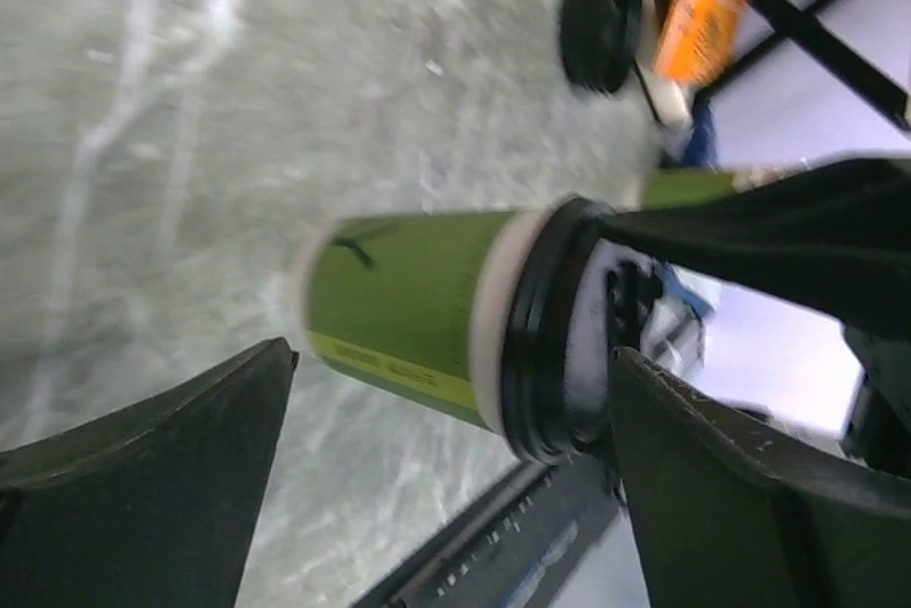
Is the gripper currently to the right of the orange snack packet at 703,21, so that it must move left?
no
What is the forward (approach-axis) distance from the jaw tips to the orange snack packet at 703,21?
38.3 cm
